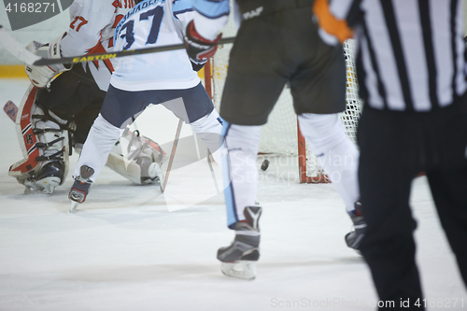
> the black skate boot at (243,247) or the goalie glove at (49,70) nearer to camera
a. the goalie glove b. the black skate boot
b
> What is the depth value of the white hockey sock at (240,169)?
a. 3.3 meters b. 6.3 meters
a
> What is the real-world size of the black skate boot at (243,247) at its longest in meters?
0.3 meters
